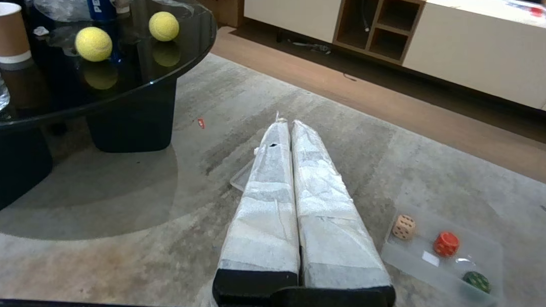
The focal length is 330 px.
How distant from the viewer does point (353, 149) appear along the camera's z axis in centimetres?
125.0

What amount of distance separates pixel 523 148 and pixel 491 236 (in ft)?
2.04

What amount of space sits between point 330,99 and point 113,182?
1.00m

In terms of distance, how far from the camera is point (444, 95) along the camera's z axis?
169.8 cm

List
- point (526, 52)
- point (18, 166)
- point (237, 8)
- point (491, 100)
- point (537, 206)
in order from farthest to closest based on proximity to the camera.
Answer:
point (237, 8) → point (491, 100) → point (526, 52) → point (537, 206) → point (18, 166)

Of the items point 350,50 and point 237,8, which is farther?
point 237,8

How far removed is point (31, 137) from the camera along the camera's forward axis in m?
0.86

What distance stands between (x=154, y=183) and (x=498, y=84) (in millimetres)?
1494

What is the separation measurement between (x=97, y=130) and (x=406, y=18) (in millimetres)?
1455

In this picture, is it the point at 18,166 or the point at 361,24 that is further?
the point at 361,24

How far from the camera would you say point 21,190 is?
0.89m

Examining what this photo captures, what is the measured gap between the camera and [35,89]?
550mm

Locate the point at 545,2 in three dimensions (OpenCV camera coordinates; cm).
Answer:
(122.2, -68.2, 150.6)

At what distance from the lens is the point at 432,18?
57.43 inches

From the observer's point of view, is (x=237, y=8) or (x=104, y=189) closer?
(x=104, y=189)

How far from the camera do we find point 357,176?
1.14 m

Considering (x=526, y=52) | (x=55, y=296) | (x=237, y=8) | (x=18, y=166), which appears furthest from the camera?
(x=237, y=8)

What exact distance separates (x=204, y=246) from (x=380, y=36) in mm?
1444

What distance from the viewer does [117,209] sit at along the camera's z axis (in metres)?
0.91

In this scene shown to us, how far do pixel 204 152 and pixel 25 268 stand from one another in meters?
0.59

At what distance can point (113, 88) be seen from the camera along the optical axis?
57.6 cm

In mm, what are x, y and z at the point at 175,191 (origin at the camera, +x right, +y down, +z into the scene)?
(-298, 116, 984)

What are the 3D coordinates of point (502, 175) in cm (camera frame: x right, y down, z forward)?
(84.4, 8.0, 123.6)
